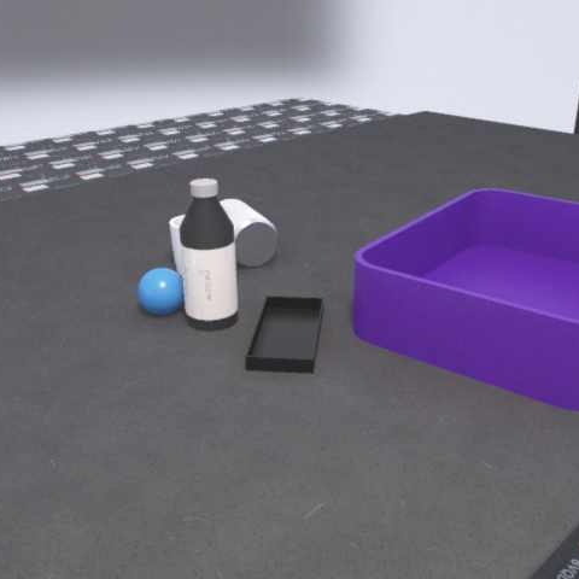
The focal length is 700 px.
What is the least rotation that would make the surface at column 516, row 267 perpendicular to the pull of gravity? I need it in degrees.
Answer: 0
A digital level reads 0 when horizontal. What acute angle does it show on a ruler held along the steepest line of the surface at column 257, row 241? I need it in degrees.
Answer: 90
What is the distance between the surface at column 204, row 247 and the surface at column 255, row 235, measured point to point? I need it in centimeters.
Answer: 20
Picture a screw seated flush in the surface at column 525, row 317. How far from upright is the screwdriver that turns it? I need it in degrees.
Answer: 89
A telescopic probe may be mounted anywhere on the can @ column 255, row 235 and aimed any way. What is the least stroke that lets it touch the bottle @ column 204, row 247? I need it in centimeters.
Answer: 11
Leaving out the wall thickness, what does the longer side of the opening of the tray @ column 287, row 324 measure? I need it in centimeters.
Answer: 15
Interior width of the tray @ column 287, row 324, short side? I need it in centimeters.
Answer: 7
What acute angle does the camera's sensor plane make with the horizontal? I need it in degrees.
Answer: 66
